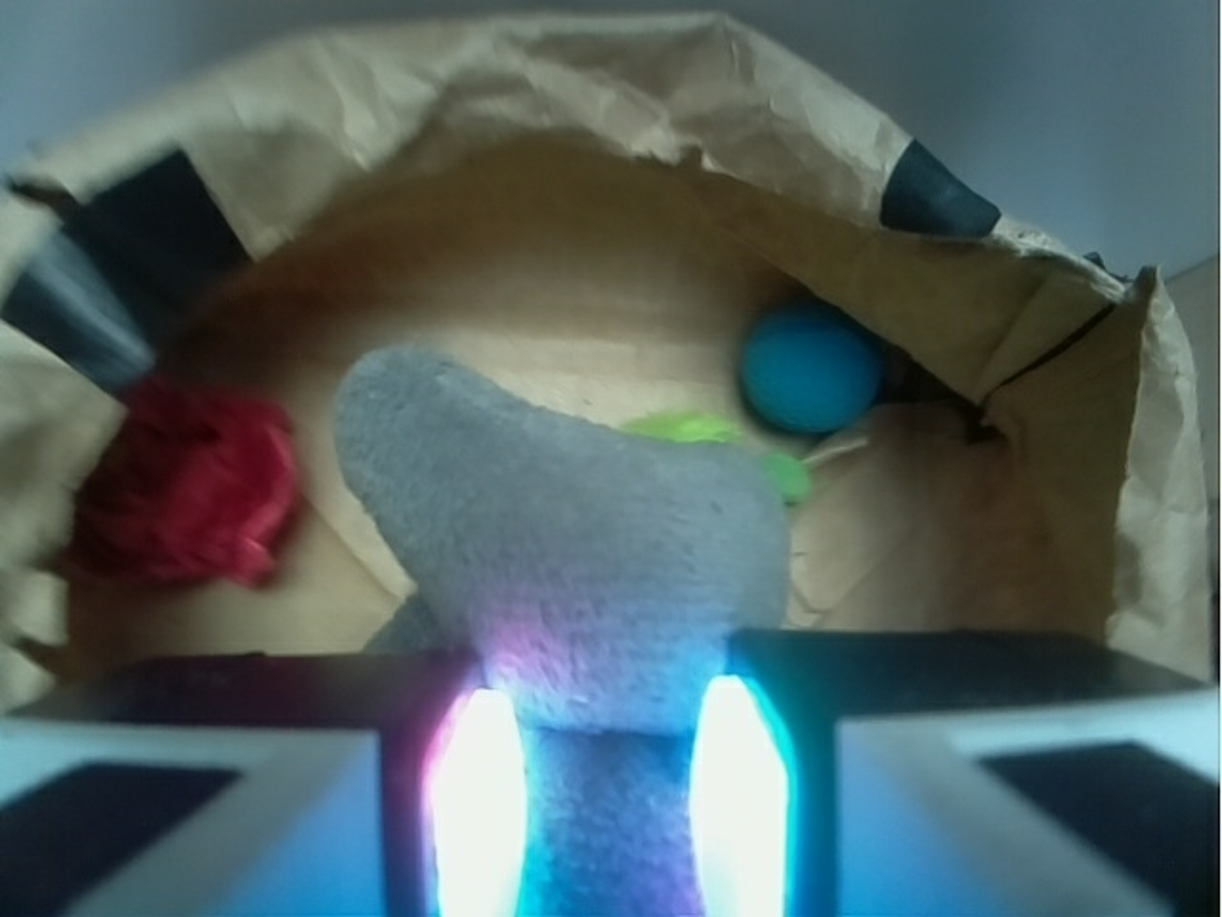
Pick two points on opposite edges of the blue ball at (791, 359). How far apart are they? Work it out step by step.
Actual size ≈ 4.0 cm
Opposite edges: (751, 333), (865, 409)
Size in pixels = √((865 - 751)² + (409 - 333)²) = 137 px
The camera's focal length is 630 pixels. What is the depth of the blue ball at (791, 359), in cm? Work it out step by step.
Distance = focal length × actual size / size in pixels = 630 × 4.0 / 137 = 18.4 cm
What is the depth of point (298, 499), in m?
0.18
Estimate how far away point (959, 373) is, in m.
0.15
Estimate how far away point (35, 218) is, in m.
0.09
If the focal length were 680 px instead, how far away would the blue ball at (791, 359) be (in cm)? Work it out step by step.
Distance = focal length × actual size / size in pixels = 680 × 4.0 / 137 = 19.9 cm
